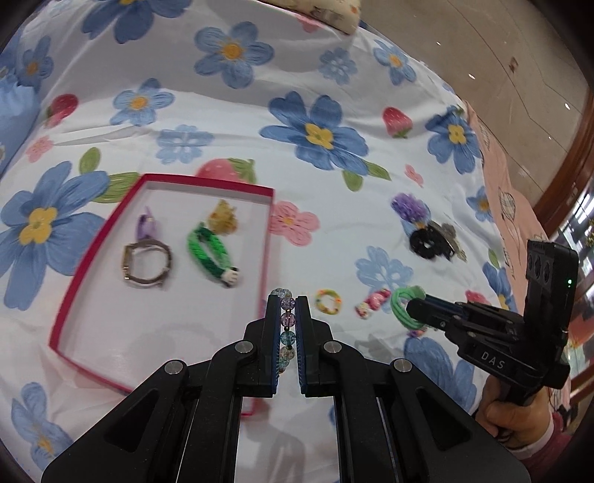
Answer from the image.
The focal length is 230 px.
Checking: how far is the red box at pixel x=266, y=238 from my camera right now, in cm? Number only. 29.8
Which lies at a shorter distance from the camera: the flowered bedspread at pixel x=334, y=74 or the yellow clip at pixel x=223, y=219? yellow clip
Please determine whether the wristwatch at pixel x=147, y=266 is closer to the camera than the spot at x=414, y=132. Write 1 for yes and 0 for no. 1
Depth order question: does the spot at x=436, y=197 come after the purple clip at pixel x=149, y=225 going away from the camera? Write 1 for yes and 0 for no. 1
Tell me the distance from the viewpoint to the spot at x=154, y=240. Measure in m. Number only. 0.242
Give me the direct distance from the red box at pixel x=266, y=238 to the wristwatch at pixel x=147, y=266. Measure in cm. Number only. 15.4
